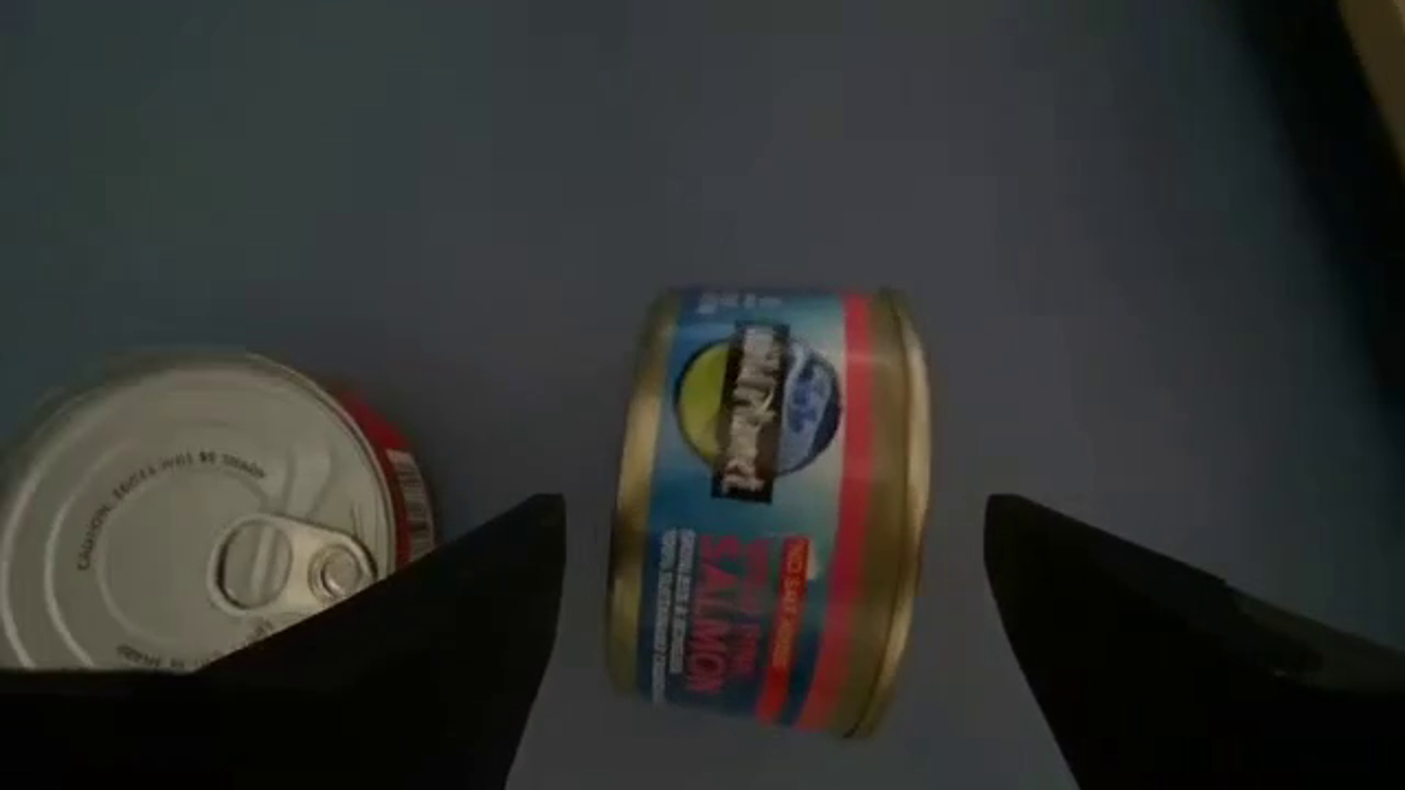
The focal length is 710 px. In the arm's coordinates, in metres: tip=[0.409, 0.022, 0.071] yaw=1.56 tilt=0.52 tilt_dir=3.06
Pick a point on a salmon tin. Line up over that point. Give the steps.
Salmon tin: pixel (767, 505)
Where the gripper would land: (778, 521)
Offset right in the image ≈ -0.002 m
Offset up in the image ≈ 0.003 m
Image right, in the arm's axes = (cos(yaw), sin(yaw)) = (cos(1.56), sin(1.56)) = (0.011, 1.000)
Image up, in the arm's axes = (-sin(yaw), cos(yaw)) = (-1.000, 0.011)
Move = offset right · image right + offset up · image up = -0.002 · (0.011, 1.000) + 0.003 · (-1.000, 0.011) = (-0.003, -0.002) m
Goal = tip + move = (0.409, 0.022) + (-0.003, -0.002) = (0.406, 0.020) m
Distance to move = √((-0.003)² + (-0.002)²) = 0.004 m
Lined up before moving (within 0.02 m)? 0.004 < 0.02, so yes
